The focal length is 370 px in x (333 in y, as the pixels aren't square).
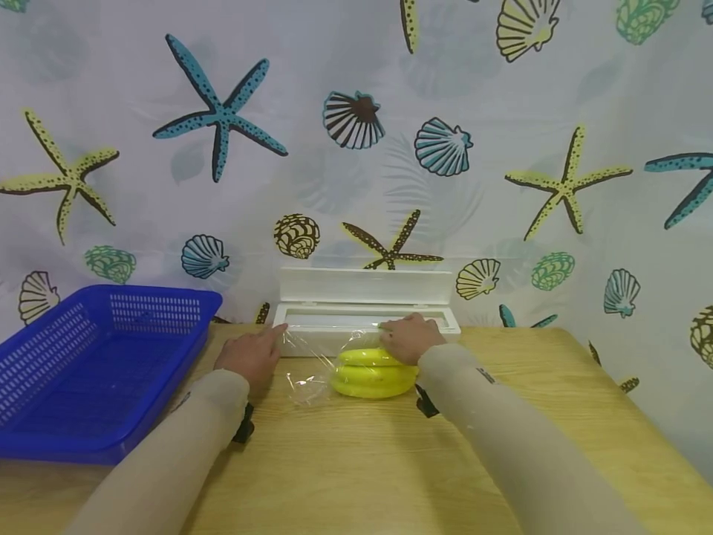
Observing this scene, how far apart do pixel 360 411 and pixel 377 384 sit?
0.05m

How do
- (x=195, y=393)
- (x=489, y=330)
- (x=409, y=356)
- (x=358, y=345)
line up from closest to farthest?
(x=195, y=393), (x=409, y=356), (x=358, y=345), (x=489, y=330)

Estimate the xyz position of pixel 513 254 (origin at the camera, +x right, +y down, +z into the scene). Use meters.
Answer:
(0.305, -0.027, 0.719)

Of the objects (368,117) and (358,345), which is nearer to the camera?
(368,117)

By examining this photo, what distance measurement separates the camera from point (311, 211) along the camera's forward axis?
651mm

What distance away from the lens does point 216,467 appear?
1.636 feet

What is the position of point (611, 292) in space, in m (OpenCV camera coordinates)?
(0.453, 0.048, 0.657)

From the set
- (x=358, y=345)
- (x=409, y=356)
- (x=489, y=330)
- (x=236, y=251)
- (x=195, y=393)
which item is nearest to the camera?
(x=195, y=393)

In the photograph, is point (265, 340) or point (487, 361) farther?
point (487, 361)

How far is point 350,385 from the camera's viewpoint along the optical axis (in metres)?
0.59

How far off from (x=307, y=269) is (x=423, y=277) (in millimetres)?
224

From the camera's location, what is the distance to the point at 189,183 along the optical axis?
0.61 meters

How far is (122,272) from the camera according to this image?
0.70m

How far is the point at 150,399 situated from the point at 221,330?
10.39 inches

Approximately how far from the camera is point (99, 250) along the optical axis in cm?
66.7

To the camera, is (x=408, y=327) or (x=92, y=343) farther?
(x=92, y=343)

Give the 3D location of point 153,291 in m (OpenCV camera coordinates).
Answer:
(-0.381, 0.050, 0.705)

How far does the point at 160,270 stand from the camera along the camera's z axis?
2.289ft

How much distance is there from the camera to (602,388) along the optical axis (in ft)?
2.17

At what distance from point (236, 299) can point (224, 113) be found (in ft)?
1.24

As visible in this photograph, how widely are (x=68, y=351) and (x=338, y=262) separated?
0.49m

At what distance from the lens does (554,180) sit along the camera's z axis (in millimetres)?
633

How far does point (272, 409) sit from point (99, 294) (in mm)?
402
